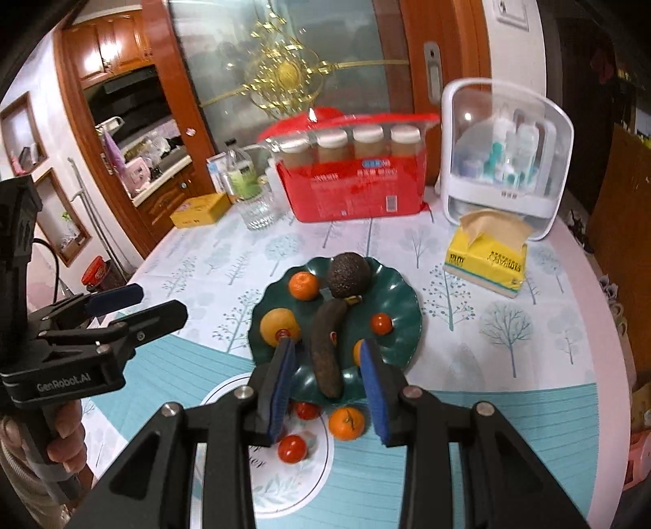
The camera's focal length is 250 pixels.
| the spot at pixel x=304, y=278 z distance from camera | 37.4 cm. |
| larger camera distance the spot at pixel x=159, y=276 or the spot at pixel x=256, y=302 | The spot at pixel x=159, y=276. |
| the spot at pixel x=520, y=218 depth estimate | 27.1 cm. |
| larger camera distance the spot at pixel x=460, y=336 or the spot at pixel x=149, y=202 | The spot at pixel x=149, y=202. |
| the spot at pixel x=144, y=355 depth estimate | 37.2 cm. |
